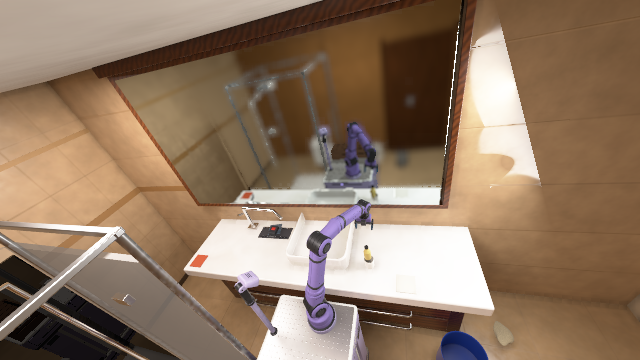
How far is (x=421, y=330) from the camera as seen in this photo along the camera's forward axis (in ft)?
7.05

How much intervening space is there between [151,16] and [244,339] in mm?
2875

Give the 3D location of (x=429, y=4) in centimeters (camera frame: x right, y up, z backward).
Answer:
(50.2, 80.4, -105.3)

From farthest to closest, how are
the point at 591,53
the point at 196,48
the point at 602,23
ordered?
the point at 196,48 → the point at 591,53 → the point at 602,23

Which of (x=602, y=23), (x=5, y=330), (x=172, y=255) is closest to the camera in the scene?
(x=5, y=330)

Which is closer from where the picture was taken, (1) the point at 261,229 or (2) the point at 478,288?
(2) the point at 478,288

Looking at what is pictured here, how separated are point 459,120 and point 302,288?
1.60m

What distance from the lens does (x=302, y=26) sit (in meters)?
1.23

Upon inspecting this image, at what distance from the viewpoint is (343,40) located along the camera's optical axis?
1.22 metres

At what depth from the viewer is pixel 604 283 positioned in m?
1.89

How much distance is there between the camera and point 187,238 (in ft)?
10.33

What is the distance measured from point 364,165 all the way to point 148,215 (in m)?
2.70

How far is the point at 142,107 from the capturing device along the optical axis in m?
1.83

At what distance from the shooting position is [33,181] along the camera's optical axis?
1.91 meters

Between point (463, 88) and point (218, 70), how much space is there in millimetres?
1466

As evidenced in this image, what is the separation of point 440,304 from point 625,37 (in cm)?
160.9

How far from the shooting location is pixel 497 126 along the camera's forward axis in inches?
53.40

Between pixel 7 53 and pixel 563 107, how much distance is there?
1.99 m

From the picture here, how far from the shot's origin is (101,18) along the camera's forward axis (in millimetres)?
298

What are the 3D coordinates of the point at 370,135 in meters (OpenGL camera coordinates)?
(0.333, 0.293, -1.514)

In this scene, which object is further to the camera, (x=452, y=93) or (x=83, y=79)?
(x=83, y=79)

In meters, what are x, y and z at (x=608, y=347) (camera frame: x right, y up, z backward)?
(2.252, -1.308, -1.793)

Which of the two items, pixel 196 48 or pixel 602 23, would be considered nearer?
pixel 602 23
